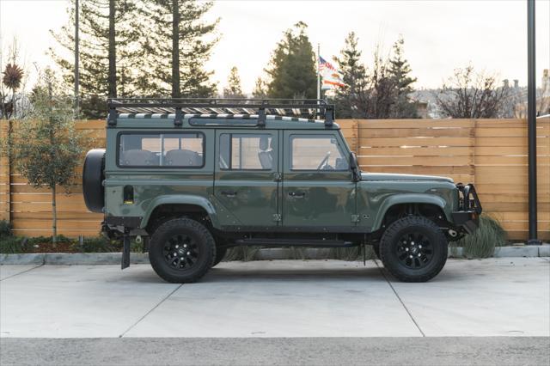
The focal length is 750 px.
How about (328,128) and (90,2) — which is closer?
(328,128)

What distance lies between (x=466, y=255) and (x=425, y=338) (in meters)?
5.86

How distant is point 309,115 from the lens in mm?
11359

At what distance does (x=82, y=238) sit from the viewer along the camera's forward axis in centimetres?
1260

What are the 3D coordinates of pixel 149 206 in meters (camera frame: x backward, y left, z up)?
(-10.04, 1.68, -0.32)

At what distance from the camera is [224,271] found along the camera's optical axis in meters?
11.4

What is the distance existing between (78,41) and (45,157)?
2726 cm

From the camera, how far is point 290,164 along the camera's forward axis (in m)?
10.1

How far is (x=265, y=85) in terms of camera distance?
7562 centimetres

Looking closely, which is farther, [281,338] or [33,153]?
[33,153]

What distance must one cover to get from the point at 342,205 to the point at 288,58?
58.5 meters

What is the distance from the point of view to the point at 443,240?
32.6 feet

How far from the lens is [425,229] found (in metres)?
9.94

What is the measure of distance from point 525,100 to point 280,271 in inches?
2098

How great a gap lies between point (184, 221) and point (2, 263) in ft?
12.3

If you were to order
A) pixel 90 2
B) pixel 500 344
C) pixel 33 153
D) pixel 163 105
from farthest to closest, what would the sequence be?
pixel 90 2, pixel 33 153, pixel 163 105, pixel 500 344

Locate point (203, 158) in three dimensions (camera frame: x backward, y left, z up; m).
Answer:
(-10.12, 0.97, 0.33)

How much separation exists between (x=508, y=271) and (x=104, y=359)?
6845 millimetres

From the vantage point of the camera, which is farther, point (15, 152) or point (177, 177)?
point (15, 152)

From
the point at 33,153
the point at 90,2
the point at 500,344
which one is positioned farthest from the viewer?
the point at 90,2

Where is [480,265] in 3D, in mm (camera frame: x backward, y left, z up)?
(-11453, -3135, -1263)

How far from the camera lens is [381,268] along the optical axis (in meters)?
11.4

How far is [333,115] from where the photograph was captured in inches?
401
